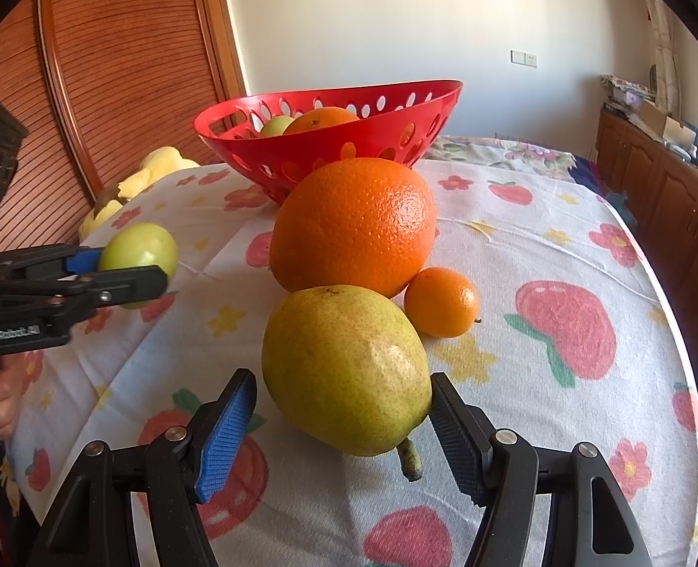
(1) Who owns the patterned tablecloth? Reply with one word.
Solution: Unknown
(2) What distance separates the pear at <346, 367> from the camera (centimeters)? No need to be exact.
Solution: Around 9 cm
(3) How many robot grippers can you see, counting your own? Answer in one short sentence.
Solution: There are two grippers in view.
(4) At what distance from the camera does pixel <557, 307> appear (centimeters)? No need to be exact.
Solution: Around 16 cm
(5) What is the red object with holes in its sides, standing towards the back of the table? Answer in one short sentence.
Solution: It is a plastic basket.
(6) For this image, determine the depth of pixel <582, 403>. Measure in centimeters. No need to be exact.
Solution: Around 11 cm
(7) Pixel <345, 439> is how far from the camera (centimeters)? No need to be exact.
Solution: Around 9 cm
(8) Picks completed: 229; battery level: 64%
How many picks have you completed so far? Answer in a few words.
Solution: 229 picks
